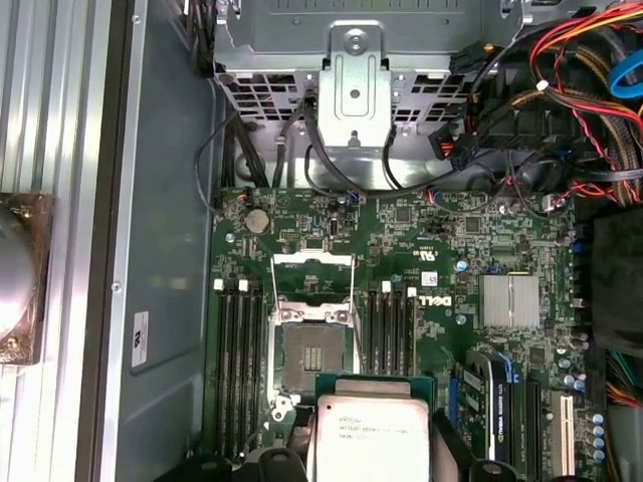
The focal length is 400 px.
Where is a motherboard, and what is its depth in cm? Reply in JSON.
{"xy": [452, 293], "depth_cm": 32.9}
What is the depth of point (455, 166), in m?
0.256
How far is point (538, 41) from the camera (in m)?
0.230
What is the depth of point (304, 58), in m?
0.266
